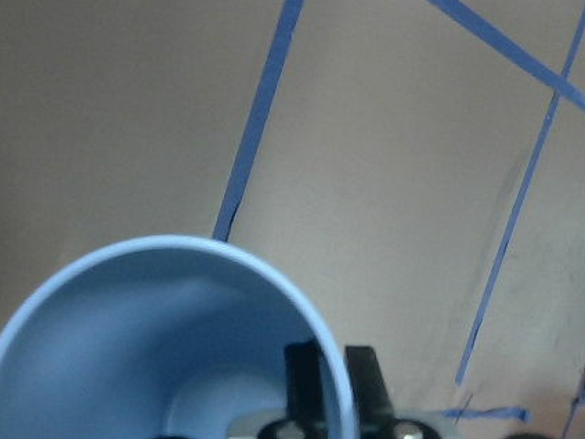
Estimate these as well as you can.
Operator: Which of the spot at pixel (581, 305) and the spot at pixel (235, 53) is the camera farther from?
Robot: the spot at pixel (581, 305)
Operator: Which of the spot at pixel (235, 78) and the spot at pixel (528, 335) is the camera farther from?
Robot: the spot at pixel (528, 335)
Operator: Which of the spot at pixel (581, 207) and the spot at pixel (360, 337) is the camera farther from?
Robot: the spot at pixel (581, 207)
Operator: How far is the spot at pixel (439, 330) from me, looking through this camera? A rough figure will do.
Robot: 0.42 m
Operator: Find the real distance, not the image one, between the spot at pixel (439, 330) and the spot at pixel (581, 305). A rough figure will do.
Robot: 0.21 m
